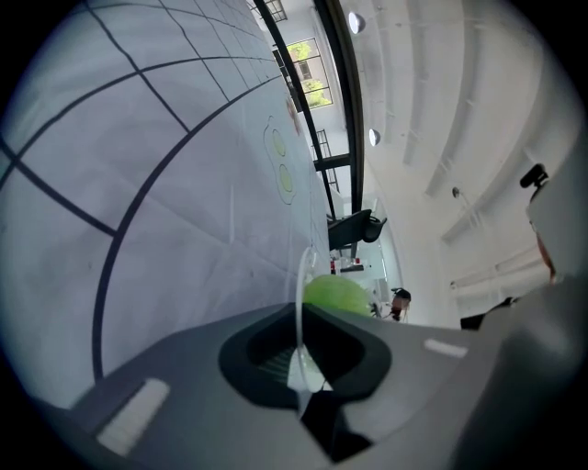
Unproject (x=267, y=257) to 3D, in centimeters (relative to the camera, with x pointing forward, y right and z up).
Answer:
(12.8, -2.6, -2.1)

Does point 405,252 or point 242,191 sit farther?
point 405,252

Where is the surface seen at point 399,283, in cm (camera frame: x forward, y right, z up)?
(280.6, 250.4, -115.5)

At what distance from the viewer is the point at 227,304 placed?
0.074m

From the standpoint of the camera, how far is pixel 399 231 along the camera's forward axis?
9.670 feet

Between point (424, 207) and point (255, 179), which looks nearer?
point (255, 179)

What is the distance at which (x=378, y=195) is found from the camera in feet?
11.739

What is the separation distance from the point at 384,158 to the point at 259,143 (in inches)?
205.16

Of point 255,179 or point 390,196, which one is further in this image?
point 390,196

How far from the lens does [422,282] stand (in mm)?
2363

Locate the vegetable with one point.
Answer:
(337, 295)

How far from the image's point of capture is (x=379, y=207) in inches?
143.10

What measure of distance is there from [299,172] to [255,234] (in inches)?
9.48

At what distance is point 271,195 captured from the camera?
6.03 inches

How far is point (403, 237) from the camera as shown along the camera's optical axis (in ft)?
9.387

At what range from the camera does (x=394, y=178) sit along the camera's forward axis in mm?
3405

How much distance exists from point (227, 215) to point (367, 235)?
1.173 metres

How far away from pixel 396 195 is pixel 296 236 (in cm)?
424.0
